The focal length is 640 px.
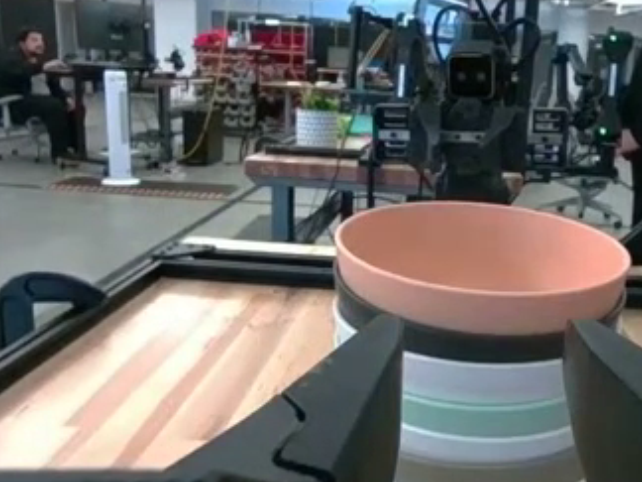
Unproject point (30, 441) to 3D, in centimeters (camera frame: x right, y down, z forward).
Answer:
(-19.6, 13.8, 48.3)

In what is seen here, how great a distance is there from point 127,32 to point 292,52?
59.13 inches

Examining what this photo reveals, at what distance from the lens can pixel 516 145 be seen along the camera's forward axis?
567 millimetres

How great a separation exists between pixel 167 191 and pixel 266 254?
4876 millimetres

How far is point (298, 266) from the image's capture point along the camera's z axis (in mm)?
842

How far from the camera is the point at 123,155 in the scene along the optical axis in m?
5.63

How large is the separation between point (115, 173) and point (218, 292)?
5193 millimetres

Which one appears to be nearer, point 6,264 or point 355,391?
point 355,391

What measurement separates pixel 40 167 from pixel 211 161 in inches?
57.28

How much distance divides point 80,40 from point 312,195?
4.29 metres

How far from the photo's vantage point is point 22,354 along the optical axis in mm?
587

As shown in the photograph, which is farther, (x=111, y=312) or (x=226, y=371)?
(x=111, y=312)

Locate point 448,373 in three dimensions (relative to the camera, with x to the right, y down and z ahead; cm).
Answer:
(5.4, 5.6, 26.7)

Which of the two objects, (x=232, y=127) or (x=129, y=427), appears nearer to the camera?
(x=129, y=427)

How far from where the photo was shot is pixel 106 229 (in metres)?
4.59

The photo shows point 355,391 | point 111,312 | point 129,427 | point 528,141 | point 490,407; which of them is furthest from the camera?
point 111,312

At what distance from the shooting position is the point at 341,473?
6.2cm

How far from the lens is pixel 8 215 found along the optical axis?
4.89 metres

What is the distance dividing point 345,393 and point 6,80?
6.37 metres

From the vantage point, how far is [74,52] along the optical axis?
236.23 inches

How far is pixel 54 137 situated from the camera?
6037 millimetres

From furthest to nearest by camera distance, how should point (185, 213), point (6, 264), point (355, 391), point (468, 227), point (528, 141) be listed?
point (185, 213) → point (6, 264) → point (528, 141) → point (468, 227) → point (355, 391)

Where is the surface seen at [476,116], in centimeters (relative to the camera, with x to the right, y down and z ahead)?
(14.4, -11.6, 57.9)
